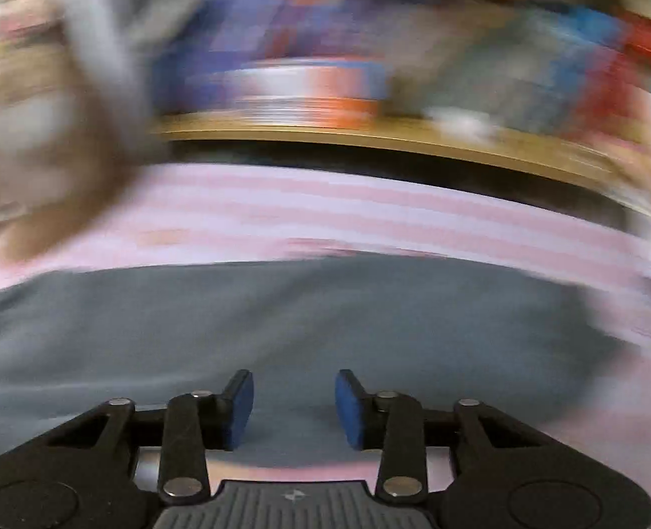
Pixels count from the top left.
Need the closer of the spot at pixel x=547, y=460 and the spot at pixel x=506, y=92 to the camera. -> the spot at pixel x=547, y=460
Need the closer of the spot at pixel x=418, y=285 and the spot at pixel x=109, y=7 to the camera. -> the spot at pixel x=418, y=285
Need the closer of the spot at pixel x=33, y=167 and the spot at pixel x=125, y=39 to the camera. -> the spot at pixel x=33, y=167
